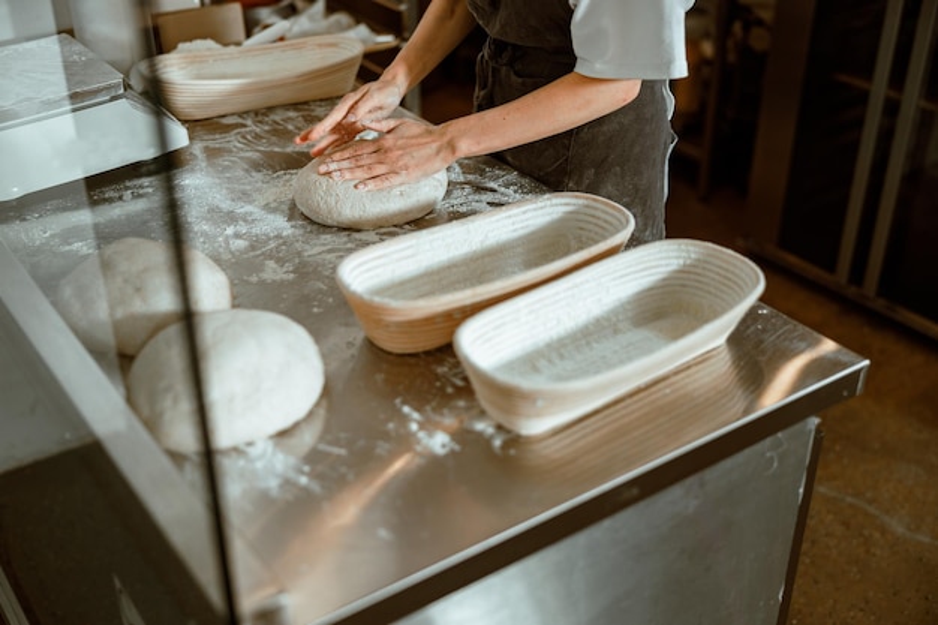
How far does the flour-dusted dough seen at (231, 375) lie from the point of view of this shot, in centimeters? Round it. 153 centimeters
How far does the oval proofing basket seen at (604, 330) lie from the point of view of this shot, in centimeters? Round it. 167 centimeters
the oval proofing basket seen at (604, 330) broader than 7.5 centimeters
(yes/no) yes
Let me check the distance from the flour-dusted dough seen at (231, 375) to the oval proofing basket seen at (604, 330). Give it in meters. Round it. 0.43 meters
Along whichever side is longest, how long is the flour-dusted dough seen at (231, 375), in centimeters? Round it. 20 centimeters
